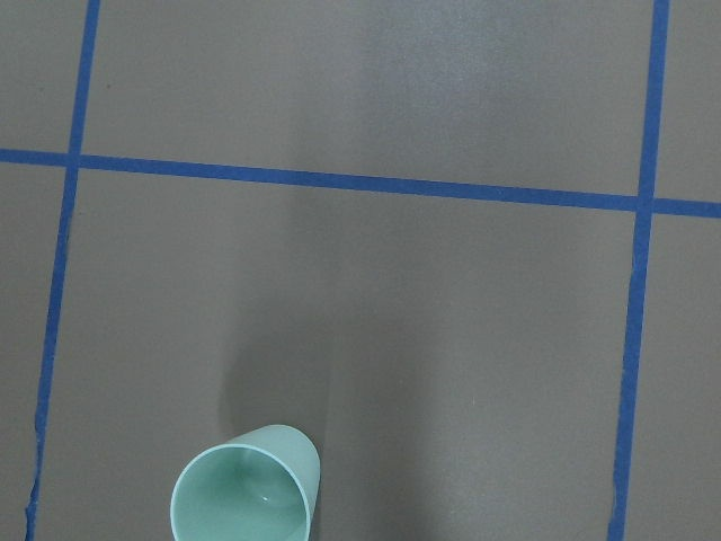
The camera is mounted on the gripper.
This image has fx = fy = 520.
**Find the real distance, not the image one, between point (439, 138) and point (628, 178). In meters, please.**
0.126 meters

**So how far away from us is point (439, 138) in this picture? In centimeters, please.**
35.5 centimeters

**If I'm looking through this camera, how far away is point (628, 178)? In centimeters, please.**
34.1 centimeters

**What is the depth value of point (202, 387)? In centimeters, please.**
36.7 centimeters

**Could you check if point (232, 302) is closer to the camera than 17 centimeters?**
nope

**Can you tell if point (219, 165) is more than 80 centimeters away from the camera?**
nope

